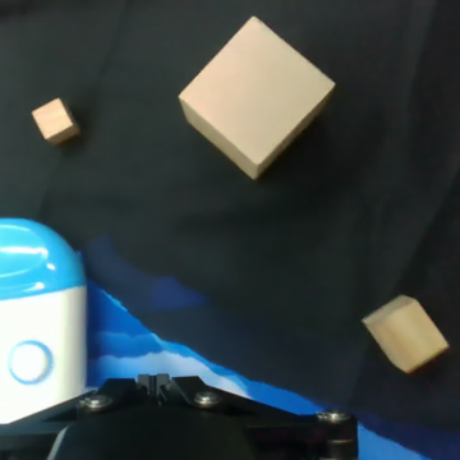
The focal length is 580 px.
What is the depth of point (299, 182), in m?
0.367
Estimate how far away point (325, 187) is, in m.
0.364
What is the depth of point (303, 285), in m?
0.363
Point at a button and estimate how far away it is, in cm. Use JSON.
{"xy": [30, 355], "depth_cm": 35.4}
